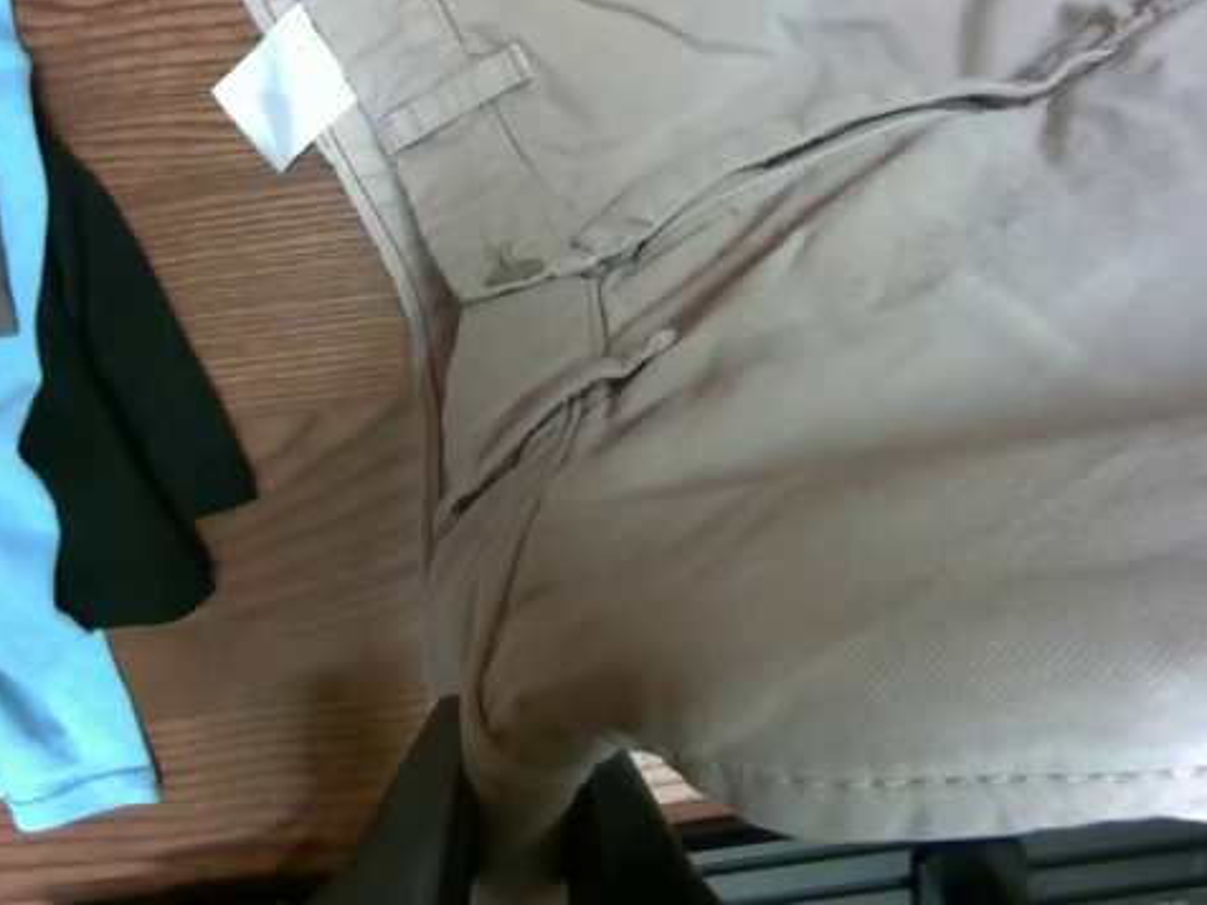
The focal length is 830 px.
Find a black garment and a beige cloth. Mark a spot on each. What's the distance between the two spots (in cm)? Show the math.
Black garment: at (128, 447), depth ~ 29.0 cm
Beige cloth: at (878, 247), depth ~ 23.6 cm
Offset across the image ~ 24.9 cm
Depth offset = 29.0 - 23.6 = 5.4 cm
Distance = sqrt(offset across the image**2 + depth offset**2) = sqrt(24.9**2 + 5.4**2) = 25.5 cm
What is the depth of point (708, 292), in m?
0.246
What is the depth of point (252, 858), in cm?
36.2
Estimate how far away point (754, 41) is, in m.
0.247
